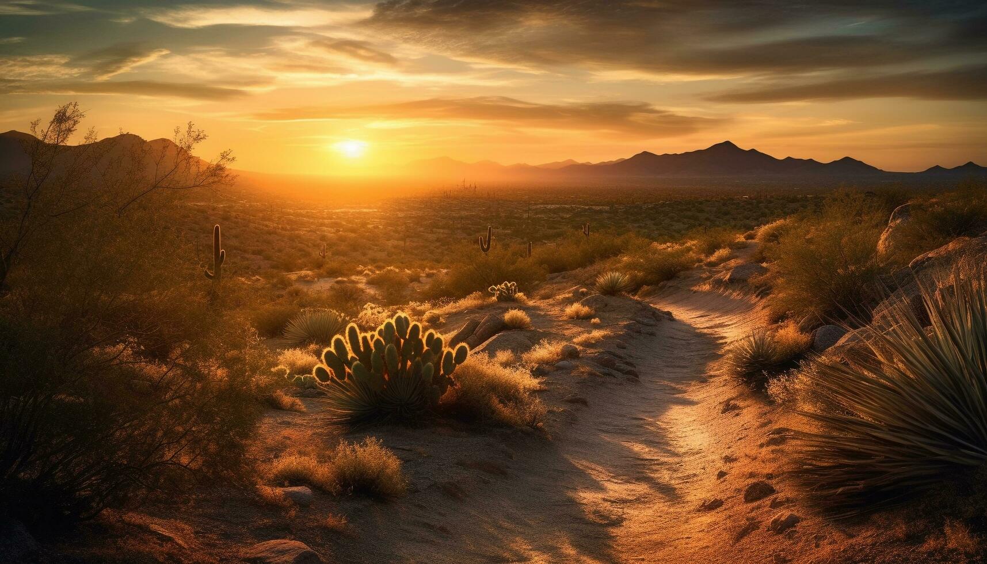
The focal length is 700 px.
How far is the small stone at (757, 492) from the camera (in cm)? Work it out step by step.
Edges: (743, 499), (774, 487)
Actual span: about 31.3 cm
Span in pixels = sqrt((774 - 743)^2 + (499 - 487)^2) = 33 px
Distance = focal length * actual span / span in pixels = 700 * 31.3 / 33 = 663.9 cm
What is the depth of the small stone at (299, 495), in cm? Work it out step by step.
Edges: (282, 495), (313, 495)
Actual span: about 26.5 cm
Span in pixels = 313 - 282 = 31 px
Distance = focal length * actual span / span in pixels = 700 * 26.5 / 31 = 598.4 cm
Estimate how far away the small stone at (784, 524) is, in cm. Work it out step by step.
Edges: (768, 529), (796, 514)
Actual span: about 25.9 cm
Span in pixels = sqrt((796 - 768)^2 + (529 - 514)^2) = 32 px
Distance = focal length * actual span / span in pixels = 700 * 25.9 / 32 = 566.6 cm
